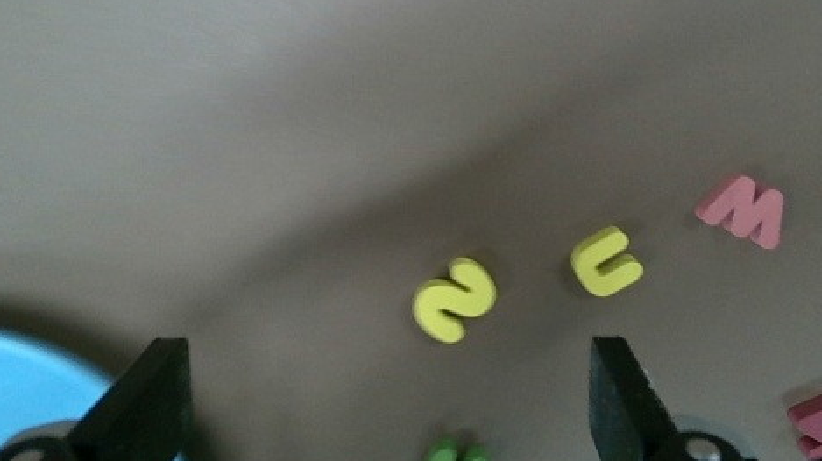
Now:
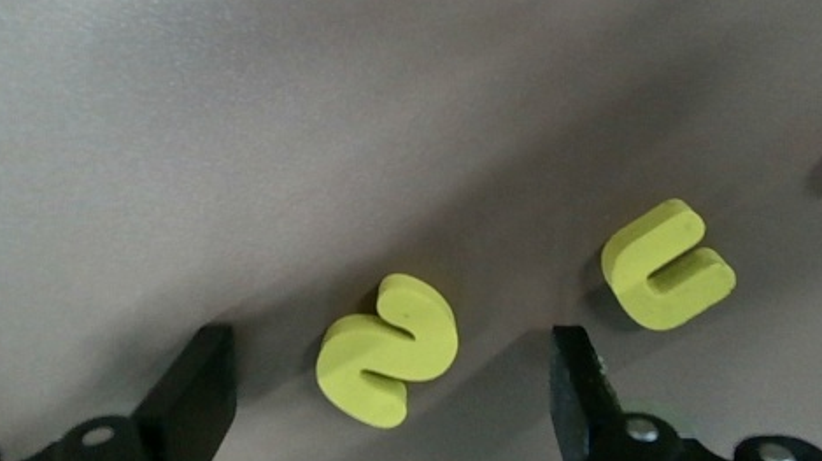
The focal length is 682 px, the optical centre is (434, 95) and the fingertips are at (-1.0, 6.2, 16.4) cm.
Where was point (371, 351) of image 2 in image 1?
[446, 298]
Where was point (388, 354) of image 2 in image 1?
[455, 301]
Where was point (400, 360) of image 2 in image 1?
[462, 304]
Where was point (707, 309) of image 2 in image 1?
[626, 286]
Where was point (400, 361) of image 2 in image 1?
[462, 305]
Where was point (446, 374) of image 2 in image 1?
[486, 312]
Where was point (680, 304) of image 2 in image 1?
[612, 282]
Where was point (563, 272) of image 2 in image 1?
[548, 260]
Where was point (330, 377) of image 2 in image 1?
[421, 312]
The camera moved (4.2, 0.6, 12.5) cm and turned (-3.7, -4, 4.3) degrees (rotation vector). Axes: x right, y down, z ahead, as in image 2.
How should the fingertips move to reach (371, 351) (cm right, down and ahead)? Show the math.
In image 1: (446, 298)
Lens distortion: small
With the camera's turn undone = (446, 298) rotated by (3.7, 4, -4.3) degrees = (507, 248)
Disparity in x = 507 - 371 = 136 px
Pixels from centre = 507 - 434 = 73 px
Depth = (focal length · move right - pixels from centre · move ahead) / disparity = (682 · 4.2 - 73 · 12.5) / 136 = (2864.4 - 912.5) / 136 = 1951.9 / 136 = 14.4 cm
Right of the camera = (x - centre x) · depth / focal length = (371 - 434) · 14.4 / 682 = -1.3 cm
Down from the camera = (y - centre y) · depth / focal length = (351 - 95) · 14.4 / 682 = 5.4 cm
Offset = (right, down, depth) - fingertips = (-1.3, 5.4, 14.4) - (-1.0, 6.2, 16.4) = (-0.3, -0.8, -2.0) cm
Would the fingertips close on that exact spot? yes
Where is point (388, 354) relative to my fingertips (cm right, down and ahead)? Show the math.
In image 1: (455, 301)
Lens distortion: small
With the camera's turn undone = (455, 301) rotated by (3.7, 4, -4.3) degrees = (516, 251)
Disparity in x = 516 - 388 = 128 px
Pixels from centre = 516 - 434 = 82 px
Depth = (focal length · move right - pixels from centre · move ahead) / disparity = (682 · 4.2 - 82 · 12.5) / 128 = (2864.4 - 1025) / 128 = 1839.4 / 128 = 14.4 cm
Right of the camera = (x - centre x) · depth / focal length = (388 - 434) · 14.4 / 682 = -1.0 cm
Down from the camera = (y - centre y) · depth / focal length = (354 - 95) · 14.4 / 682 = 5.5 cm
Offset = (right, down, depth) - fingertips = (-1.0, 5.5, 14.4) - (-1.0, 6.2, 16.4) = (0.0, -0.7, -2.0) cm
Would the fingertips close on that exact spot? yes
